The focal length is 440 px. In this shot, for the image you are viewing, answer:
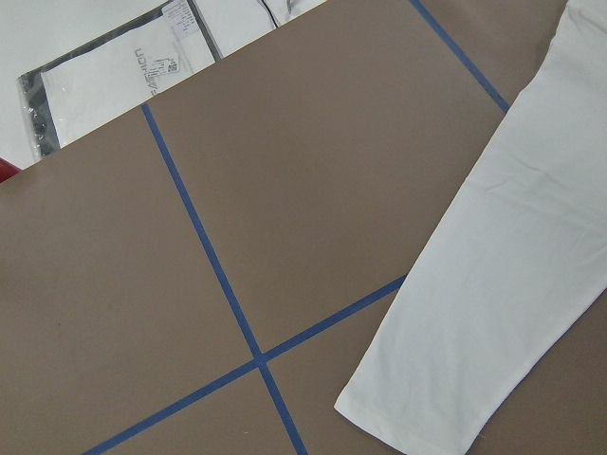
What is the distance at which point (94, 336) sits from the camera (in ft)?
1.748

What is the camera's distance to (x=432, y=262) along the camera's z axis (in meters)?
0.493

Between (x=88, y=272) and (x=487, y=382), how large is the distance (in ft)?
1.587

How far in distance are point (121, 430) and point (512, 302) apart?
450 mm

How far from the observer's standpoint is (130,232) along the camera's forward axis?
56.9cm

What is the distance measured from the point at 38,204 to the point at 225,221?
0.274 meters

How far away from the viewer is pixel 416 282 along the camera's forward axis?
48.9 centimetres

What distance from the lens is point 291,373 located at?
0.482 metres

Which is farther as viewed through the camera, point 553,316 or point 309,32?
point 309,32

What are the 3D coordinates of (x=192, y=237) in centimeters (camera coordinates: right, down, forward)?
(-14.0, 0.9, 55.2)

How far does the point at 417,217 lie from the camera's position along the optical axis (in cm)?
51.2

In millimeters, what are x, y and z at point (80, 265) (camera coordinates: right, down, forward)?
(-287, 46, 566)

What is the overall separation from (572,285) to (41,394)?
2.007ft

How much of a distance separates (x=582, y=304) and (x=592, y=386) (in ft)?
0.262

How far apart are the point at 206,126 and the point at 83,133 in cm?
29.3

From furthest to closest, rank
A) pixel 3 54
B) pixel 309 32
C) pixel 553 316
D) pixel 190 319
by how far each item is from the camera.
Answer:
pixel 3 54 → pixel 309 32 → pixel 190 319 → pixel 553 316

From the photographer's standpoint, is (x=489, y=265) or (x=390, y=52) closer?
(x=489, y=265)

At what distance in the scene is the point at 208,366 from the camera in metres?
0.499

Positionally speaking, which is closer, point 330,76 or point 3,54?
point 330,76

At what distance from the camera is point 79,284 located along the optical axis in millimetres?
558

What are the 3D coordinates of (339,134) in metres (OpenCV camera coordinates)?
(0.045, -0.123, 0.563)

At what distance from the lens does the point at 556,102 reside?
525 millimetres

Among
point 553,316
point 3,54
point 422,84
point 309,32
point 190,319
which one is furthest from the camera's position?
point 3,54
